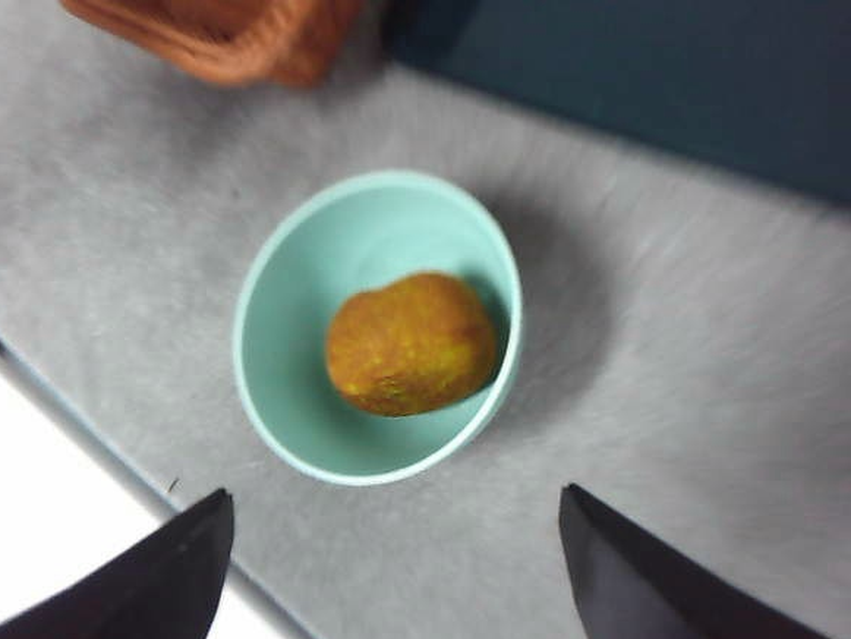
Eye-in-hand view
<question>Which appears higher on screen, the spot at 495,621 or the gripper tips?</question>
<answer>the gripper tips</answer>
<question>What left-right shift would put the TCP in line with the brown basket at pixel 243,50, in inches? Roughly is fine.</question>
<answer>left: 3</answer>
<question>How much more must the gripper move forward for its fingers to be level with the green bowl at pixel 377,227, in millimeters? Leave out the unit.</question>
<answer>175</answer>
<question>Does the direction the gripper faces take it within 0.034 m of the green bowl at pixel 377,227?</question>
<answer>yes</answer>
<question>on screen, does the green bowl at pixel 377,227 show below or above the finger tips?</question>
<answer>above</answer>
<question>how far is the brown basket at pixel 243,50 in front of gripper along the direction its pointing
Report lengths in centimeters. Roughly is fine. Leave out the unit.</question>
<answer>22</answer>
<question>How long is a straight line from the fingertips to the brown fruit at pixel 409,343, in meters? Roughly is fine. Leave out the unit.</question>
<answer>0.13</answer>
